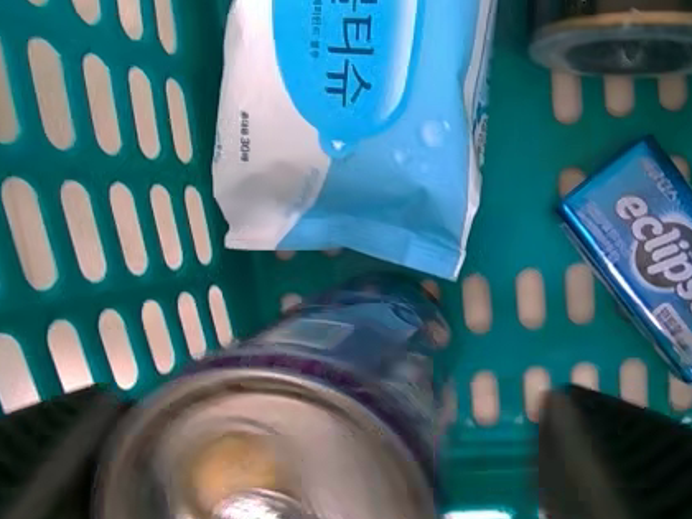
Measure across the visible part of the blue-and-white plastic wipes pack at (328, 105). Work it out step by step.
Physical size ≈ 8.1 cm
Edges: (221, 96), (485, 120)
Size in the image = sqrt((485 - 221)^2 + (120 - 96)^2) = 265 px
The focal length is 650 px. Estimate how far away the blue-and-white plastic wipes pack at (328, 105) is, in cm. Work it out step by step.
Distance = focal length * physical size / size in the image = 650 * 8.1 / 265 = 19.9 cm
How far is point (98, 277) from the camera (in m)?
0.17
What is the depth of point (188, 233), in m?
0.21
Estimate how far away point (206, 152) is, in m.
0.22
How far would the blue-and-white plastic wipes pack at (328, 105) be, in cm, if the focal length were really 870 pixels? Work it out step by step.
Distance = focal length * physical size / size in the image = 870 * 8.1 / 265 = 26.6 cm
